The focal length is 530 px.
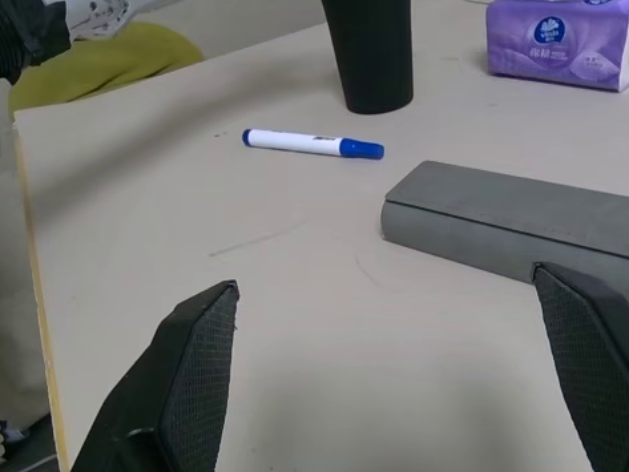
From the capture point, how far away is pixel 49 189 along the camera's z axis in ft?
1.497

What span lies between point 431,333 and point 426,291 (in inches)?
1.16

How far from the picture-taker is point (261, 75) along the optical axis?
60.9 centimetres

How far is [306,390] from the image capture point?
229mm

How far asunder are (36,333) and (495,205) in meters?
1.249

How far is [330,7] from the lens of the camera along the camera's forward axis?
16.52 inches

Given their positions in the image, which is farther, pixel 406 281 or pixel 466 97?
pixel 466 97

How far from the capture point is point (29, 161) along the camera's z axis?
519 mm

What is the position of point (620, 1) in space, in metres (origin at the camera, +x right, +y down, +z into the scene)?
(0.224, -0.171, 0.375)

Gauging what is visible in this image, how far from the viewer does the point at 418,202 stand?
11.12 inches

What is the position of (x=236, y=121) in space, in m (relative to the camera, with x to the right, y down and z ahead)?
(-0.073, -0.107, 0.504)

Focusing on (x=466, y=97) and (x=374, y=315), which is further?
(x=466, y=97)

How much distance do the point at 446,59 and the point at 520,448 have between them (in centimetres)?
44.6

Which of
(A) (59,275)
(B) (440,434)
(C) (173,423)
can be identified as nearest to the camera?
(C) (173,423)

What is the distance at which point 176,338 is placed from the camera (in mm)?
100

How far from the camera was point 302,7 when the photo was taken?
1.239 m

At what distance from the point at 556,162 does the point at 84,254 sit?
319mm

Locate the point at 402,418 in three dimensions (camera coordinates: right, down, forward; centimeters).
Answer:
(3.6, 7.4, 20.7)

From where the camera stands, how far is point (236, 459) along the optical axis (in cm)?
20.7

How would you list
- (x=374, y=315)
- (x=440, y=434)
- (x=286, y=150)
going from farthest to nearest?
(x=286, y=150) > (x=374, y=315) > (x=440, y=434)

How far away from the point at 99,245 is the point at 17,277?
0.978 m

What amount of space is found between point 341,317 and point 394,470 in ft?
0.288
